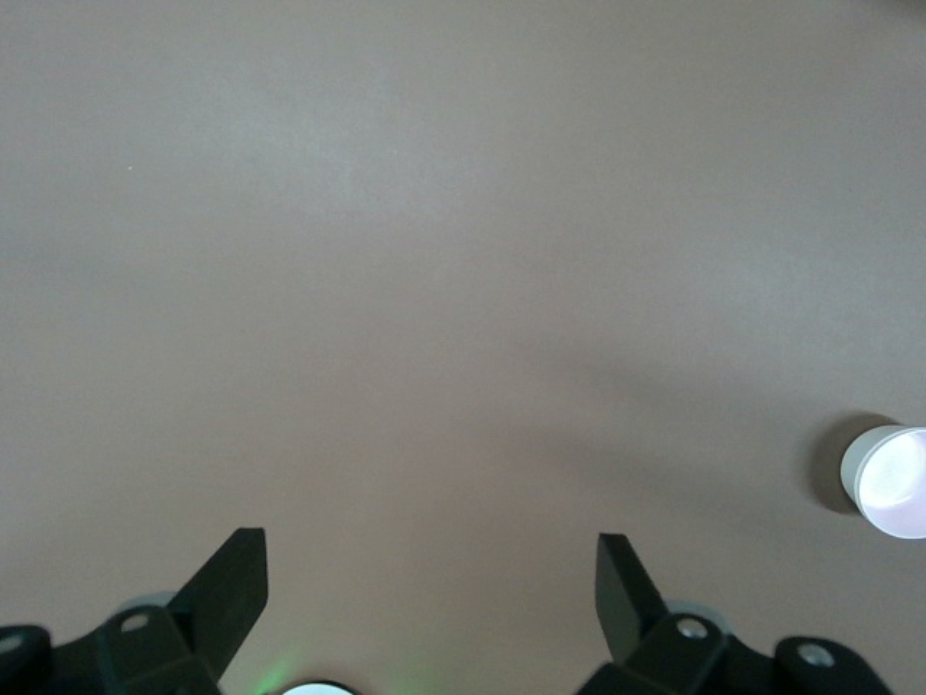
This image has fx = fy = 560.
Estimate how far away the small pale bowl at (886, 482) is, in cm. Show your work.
Physical span ≈ 11.0 cm
Edges: (882, 426), (882, 532)
Span in pixels = 532 - 426 = 106 px
Distance from the camera = focal length * physical span / span in pixels = 560 * 11.0 / 106 = 58.1 cm
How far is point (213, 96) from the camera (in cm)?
58.2
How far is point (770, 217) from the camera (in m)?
0.578
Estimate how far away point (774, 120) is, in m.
0.562
